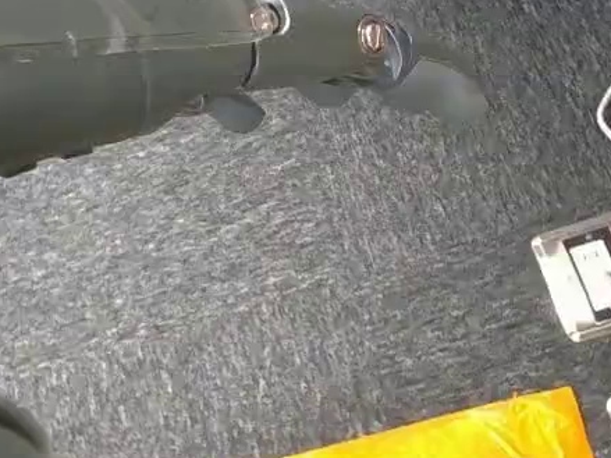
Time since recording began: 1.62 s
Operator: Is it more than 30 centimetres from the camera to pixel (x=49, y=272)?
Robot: Yep
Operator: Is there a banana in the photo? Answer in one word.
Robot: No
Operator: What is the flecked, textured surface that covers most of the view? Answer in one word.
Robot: Carpet
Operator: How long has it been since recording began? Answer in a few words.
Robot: 1.62 seconds
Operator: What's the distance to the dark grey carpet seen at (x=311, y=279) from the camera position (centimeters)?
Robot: Around 64.3 centimetres
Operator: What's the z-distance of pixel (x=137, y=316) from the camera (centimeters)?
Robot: Around 68.5 centimetres
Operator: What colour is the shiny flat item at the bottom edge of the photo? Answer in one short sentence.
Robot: It is bright yellow-orange.
